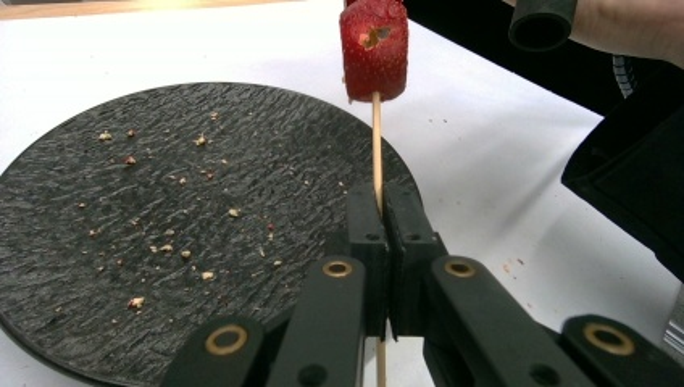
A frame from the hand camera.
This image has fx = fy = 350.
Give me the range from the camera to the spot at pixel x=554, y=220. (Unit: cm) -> About 24.8 cm from the camera.
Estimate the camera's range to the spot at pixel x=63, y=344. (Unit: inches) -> The spot at pixel x=63, y=344 sits about 4.7 in away.
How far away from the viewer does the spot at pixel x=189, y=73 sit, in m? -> It's roughly 0.298 m from the lens.
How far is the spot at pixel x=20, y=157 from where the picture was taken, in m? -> Depth: 0.171 m.
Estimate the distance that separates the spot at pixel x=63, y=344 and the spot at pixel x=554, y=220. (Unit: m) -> Around 0.279 m, point to point.
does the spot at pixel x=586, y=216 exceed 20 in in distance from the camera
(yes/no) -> no
